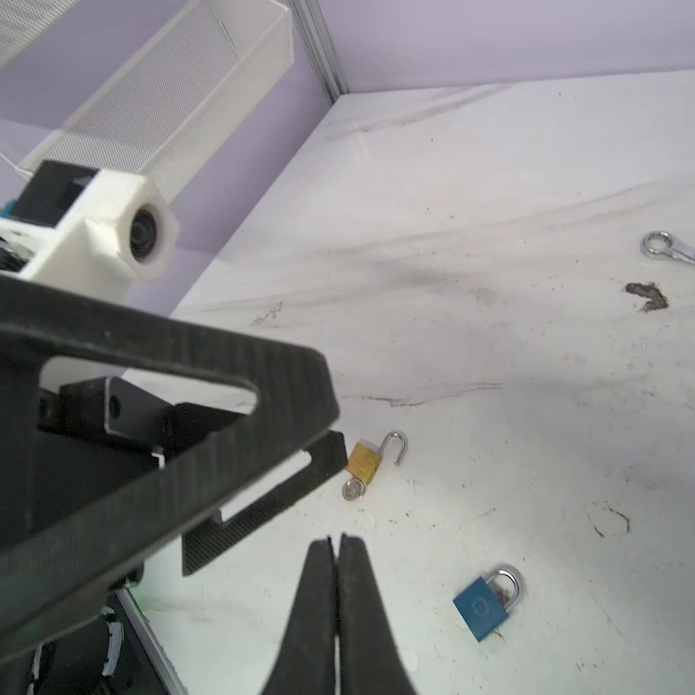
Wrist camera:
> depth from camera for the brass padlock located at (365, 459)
32.7 cm
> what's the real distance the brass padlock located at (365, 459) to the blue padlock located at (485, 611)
12.6 cm
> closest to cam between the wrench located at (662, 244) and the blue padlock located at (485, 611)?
the blue padlock
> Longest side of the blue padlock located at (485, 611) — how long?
4.4 cm
